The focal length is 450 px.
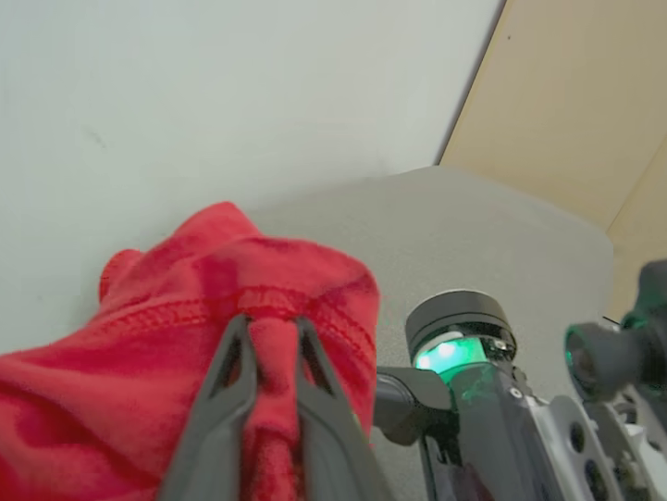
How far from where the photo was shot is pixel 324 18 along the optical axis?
871 mm

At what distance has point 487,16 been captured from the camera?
150.7cm

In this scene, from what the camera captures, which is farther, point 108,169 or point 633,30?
point 633,30

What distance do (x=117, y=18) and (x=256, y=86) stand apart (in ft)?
0.943

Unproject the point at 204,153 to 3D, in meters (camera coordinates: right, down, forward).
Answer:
(-0.215, -0.163, 0.749)

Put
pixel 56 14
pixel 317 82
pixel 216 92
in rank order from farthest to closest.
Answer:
1. pixel 317 82
2. pixel 216 92
3. pixel 56 14

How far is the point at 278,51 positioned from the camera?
80.3cm

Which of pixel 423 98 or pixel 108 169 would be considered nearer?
pixel 108 169

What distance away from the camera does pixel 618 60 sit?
1240mm

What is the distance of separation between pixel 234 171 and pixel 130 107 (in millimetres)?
255

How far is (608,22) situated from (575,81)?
0.459 ft

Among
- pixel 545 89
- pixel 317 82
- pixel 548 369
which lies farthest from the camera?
pixel 545 89

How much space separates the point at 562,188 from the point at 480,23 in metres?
0.557

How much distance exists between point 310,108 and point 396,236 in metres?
0.359

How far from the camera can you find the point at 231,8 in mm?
683

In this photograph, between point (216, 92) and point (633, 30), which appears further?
point (633, 30)

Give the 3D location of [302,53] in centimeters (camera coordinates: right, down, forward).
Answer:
(-6.0, -35.9, 85.7)

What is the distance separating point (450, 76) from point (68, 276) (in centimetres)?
123.5

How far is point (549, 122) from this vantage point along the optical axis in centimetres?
135.0

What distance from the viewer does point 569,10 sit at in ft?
4.159

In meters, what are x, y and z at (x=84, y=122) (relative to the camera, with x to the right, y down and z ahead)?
(-0.316, -0.165, 0.547)

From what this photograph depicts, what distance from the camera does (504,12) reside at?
1.349 meters

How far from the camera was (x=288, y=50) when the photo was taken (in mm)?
822
